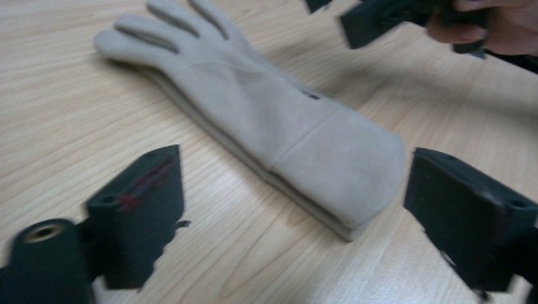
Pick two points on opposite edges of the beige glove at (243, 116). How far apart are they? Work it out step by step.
Physical size ≈ 6.6 cm
Edges: (223, 145), (277, 71)
Apparent size = √((277 − 223)² + (145 − 71)²) = 92 px
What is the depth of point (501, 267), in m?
0.064
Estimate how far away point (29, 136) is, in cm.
15.9
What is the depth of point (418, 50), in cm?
36.0
